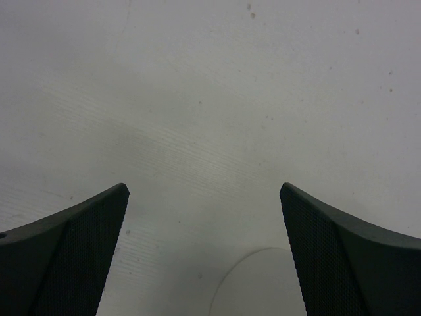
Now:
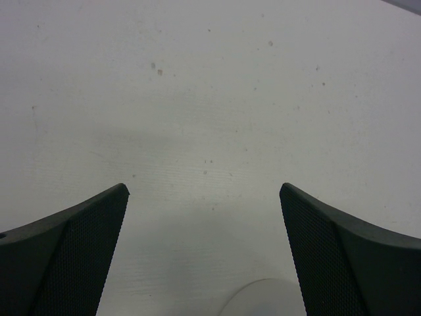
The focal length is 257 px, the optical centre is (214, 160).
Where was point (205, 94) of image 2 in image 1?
[286, 54]
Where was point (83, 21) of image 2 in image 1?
out of view
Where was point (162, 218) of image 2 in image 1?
[213, 152]
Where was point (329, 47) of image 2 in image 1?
[407, 57]
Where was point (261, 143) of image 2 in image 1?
[320, 121]
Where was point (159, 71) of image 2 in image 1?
[253, 14]
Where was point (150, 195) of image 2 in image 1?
[209, 127]
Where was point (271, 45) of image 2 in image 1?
[357, 33]
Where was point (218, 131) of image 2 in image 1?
[287, 93]
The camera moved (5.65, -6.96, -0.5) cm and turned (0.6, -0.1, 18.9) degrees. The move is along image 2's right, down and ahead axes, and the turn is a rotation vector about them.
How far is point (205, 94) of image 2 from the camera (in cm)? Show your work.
Same point in image 1: (286, 54)
Lens distortion: small
Without the rotation = (286, 54) rotated by (-0.6, 0.1, -18.9) degrees = (249, 39)
Parallax in y = 39 - 94 = -55 px
Pixels from centre = 39 - 160 = -121 px
Depth = (focal length * move down - pixels from centre * move ahead) / parallax = (257 * (-6.96) - (-121) * (-0.5)) / (-55) = (-1788.72 - 60.5) / (-55) = -1849.22 / (-55) = 33.6 cm
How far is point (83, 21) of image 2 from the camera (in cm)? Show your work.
Same point in image 1: out of view, so can't triangulate
Depth ≈ 29.3 cm
